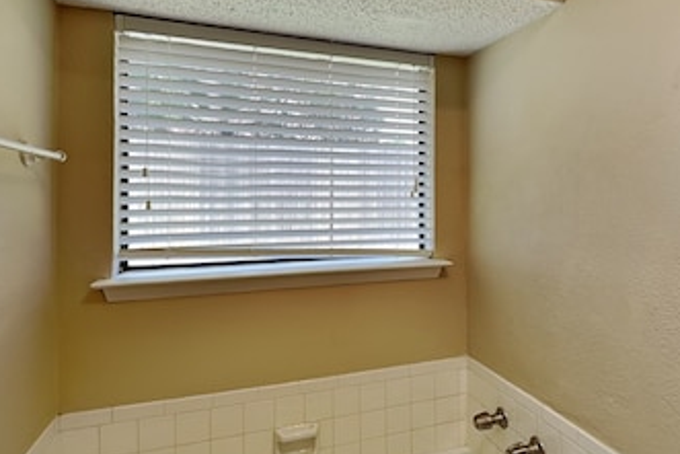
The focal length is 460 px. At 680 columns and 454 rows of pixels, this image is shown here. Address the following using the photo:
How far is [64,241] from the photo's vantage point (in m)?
1.53

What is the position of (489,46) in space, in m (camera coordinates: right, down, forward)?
(0.57, -0.66, 1.69)

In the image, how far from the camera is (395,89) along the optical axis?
185cm

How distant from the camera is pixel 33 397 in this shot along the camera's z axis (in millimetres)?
1335

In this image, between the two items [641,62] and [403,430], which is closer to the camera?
[641,62]

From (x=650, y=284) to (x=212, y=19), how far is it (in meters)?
1.51

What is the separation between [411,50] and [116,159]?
113cm

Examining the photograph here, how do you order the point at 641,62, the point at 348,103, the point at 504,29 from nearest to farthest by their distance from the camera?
the point at 641,62
the point at 504,29
the point at 348,103

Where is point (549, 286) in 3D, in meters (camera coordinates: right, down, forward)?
(0.65, 0.19, 1.36)

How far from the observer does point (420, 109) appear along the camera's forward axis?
1869mm

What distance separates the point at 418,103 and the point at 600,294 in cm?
105

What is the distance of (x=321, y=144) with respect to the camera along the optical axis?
179 centimetres

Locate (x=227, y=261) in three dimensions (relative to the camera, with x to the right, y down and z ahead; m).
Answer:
(-0.39, 0.13, 1.71)

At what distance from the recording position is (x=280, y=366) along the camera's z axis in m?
1.67

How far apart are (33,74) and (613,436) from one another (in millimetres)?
1801

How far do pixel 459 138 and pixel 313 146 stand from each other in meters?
0.60

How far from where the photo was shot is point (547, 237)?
1367 mm

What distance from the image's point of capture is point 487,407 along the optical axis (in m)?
1.67

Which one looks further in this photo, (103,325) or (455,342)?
(455,342)

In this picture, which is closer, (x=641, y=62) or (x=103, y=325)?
(x=641, y=62)

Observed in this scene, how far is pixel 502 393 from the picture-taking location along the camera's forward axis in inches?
62.3

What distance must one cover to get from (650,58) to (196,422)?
168cm

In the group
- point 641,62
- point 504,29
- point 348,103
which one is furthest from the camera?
point 348,103
